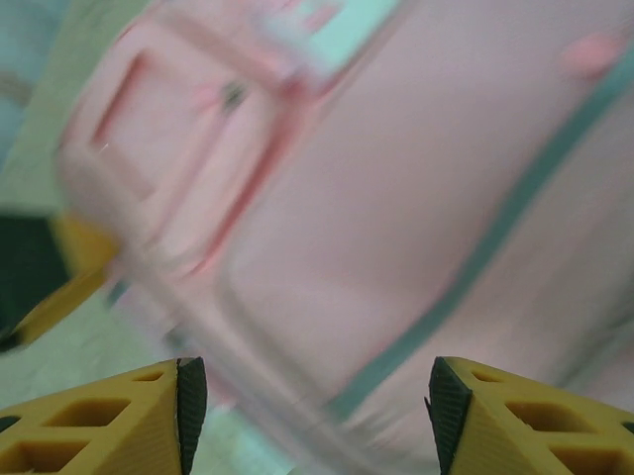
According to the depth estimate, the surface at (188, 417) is 0.084 m from the camera.
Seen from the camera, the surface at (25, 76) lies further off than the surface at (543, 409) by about 0.424 m.
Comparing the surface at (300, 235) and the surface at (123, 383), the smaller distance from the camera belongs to the surface at (123, 383).
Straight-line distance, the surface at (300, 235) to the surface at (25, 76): 0.522 m.
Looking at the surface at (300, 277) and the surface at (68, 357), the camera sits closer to the surface at (300, 277).
